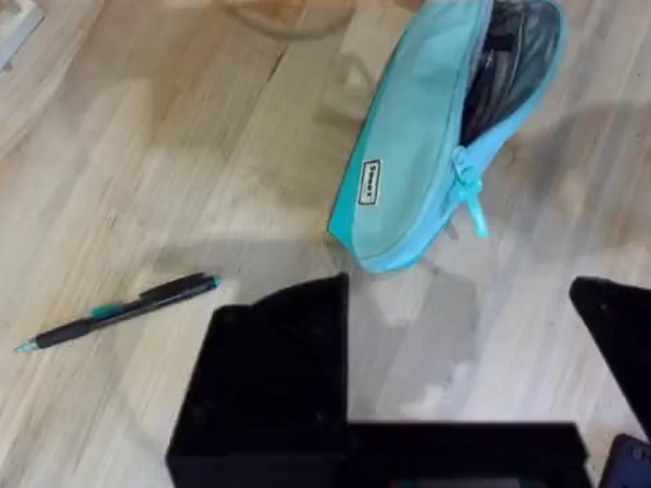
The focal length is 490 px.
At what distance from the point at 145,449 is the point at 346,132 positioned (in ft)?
0.93

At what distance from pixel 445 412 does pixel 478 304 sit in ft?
0.29

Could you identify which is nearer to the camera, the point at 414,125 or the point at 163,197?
the point at 414,125

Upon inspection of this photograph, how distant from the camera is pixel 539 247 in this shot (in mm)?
407

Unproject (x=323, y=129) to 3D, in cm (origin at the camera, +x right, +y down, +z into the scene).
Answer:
(-0.1, -9.2, 39.9)

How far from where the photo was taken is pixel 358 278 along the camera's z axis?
0.39 metres

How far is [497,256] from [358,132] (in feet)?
0.50

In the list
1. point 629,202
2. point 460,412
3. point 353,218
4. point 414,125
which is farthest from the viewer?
point 629,202

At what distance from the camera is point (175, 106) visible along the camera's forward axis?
0.39 m

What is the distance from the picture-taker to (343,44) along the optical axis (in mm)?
409

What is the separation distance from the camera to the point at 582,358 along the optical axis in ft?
1.31

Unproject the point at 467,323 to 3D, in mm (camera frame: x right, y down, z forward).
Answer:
(115, 64, 394)

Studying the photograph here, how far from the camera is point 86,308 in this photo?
0.37m

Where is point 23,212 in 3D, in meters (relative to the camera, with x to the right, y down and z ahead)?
(-0.220, -0.023, 0.372)

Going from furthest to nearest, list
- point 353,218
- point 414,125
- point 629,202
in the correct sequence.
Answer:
point 629,202
point 353,218
point 414,125

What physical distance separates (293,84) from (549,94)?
222 mm

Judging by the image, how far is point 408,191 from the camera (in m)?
0.33

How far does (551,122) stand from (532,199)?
0.234 feet

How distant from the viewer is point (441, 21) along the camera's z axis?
0.34 m

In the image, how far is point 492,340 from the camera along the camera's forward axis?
39.5cm

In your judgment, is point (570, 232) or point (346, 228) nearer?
point (346, 228)

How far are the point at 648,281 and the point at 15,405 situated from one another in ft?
1.66
